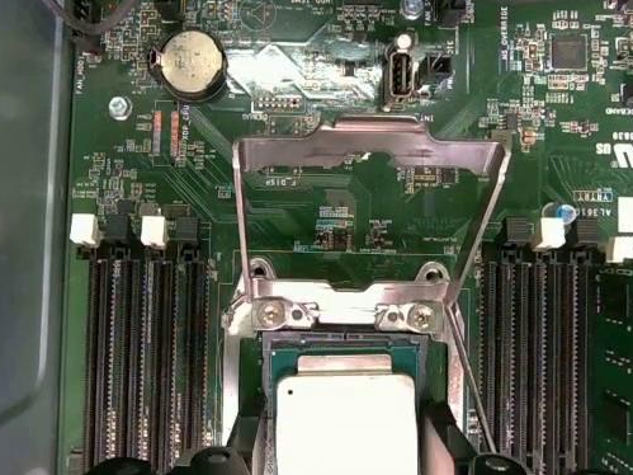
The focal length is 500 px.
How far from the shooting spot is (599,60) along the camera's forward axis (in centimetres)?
16.6

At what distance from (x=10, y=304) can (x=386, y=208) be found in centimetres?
11.3

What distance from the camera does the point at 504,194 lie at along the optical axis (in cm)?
16.5

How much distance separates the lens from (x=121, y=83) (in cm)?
15.9

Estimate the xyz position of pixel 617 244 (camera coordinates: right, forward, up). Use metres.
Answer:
(0.084, 0.145, -0.002)

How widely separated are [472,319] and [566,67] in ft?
0.29

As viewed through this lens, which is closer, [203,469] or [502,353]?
[203,469]

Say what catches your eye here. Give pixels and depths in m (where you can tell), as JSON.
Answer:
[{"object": "thin wire locking lever", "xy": [471, 377]}, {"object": "fitted green module", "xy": [623, 379], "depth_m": 0.144}, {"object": "coin battery", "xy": [188, 62], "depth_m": 0.155}, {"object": "cpu cover", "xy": [369, 144]}]

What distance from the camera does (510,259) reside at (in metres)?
0.15

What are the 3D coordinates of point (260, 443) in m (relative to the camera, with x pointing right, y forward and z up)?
(-0.015, 0.132, -0.054)

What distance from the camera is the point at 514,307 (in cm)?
16.1

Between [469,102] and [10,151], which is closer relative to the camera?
[10,151]

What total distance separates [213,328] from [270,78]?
0.08 meters

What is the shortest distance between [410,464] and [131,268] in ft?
0.33

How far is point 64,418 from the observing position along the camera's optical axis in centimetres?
15.5

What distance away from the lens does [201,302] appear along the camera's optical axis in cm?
15.7

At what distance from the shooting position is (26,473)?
0.14 metres

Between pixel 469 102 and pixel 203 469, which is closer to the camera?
pixel 203 469
